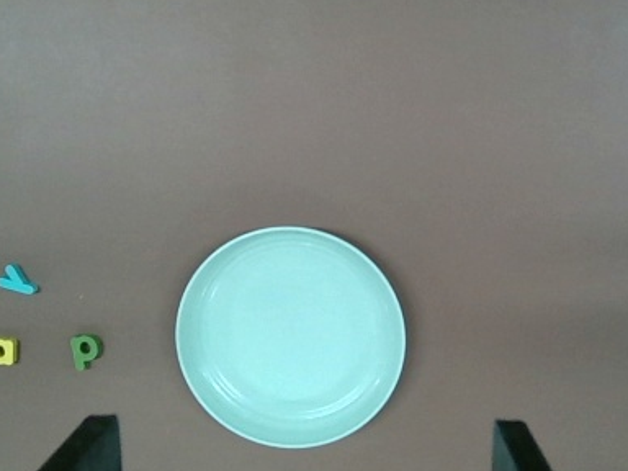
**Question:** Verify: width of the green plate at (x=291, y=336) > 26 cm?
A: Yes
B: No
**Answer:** B

